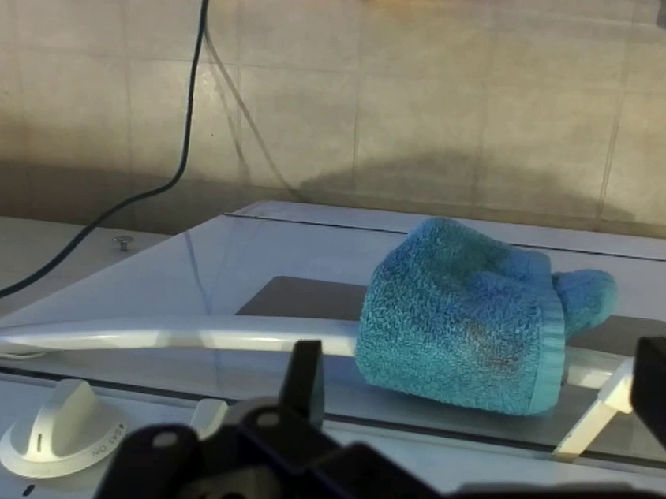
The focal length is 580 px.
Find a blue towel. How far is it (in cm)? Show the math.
Position in the image: (471, 314)
Endpoints: (368, 287), (563, 354)
Size in the image = sqrt((563 - 368)^2 + (354 - 287)^2) = 206 px
Physical size ≈ 11.8 cm
Distance from the camera = focal length * physical size / size in the image = 580 * 11.8 / 206 = 33.2 cm
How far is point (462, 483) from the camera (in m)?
0.29
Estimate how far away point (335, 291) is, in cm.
56.6
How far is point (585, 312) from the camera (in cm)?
33.7
